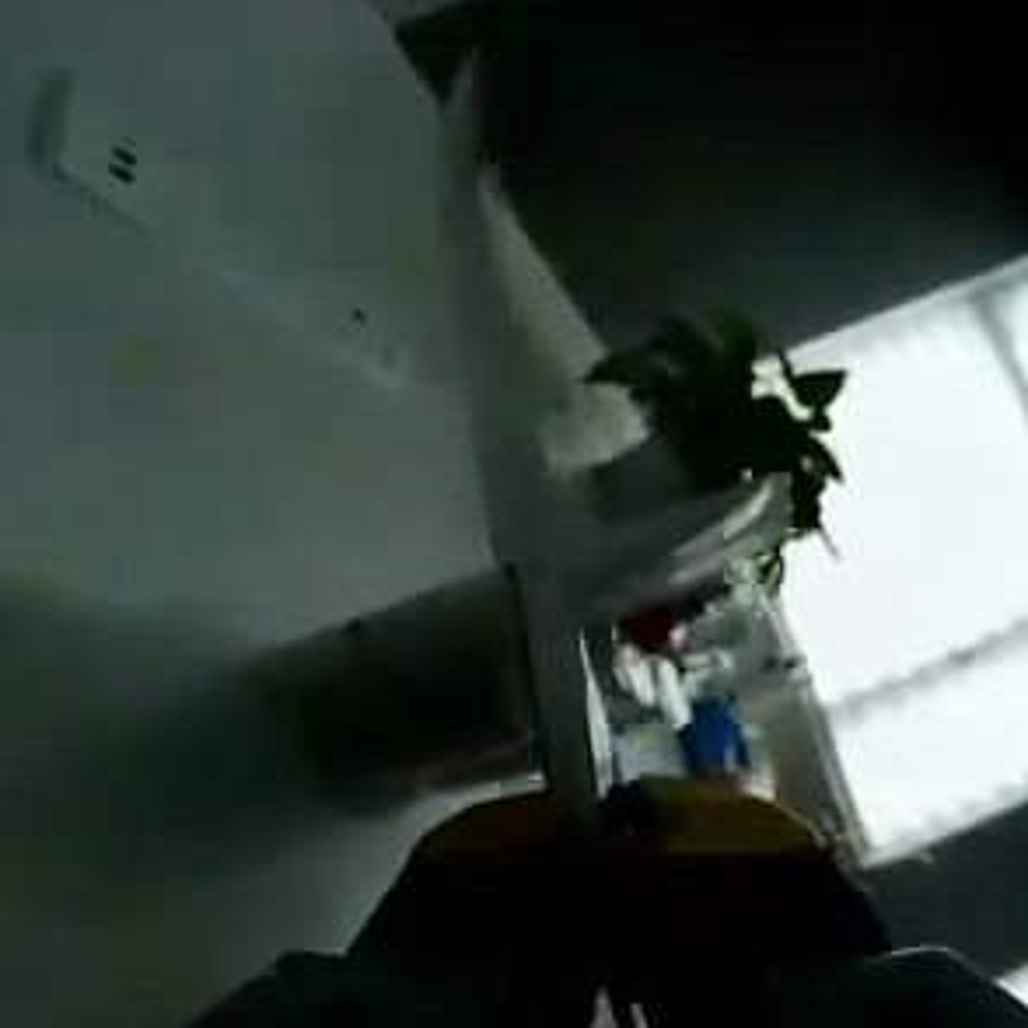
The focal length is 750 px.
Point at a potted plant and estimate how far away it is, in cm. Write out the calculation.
Position in the image: (725, 400)
Endpoints: (668, 321), (821, 499)
Span in pixels = sqrt((821 - 668)^2 + (499 - 321)^2) = 235 px
Real span ≈ 33.6 cm
Depth = focal length * real span / span in pixels = 750 * 33.6 / 235 = 107.2 cm
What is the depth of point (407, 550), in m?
0.37
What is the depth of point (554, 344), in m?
1.10
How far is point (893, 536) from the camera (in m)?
2.34
